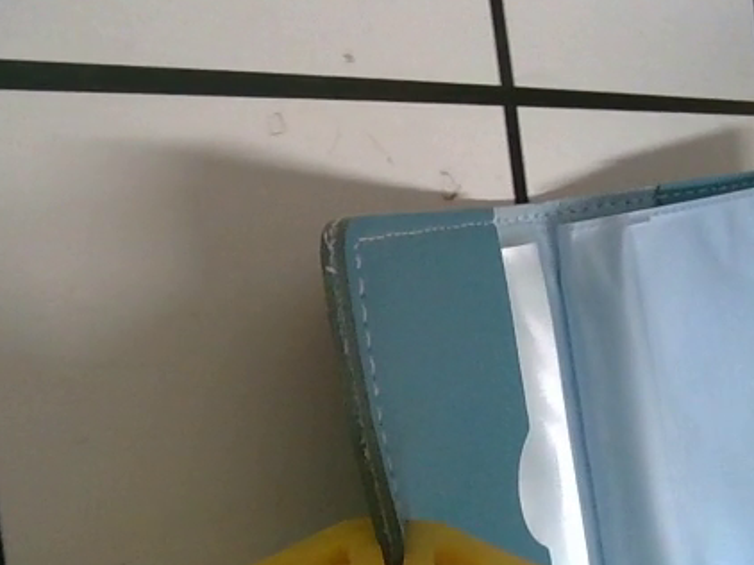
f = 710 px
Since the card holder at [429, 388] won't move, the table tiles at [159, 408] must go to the right in the image to meet it.
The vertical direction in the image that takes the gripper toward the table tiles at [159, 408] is up.
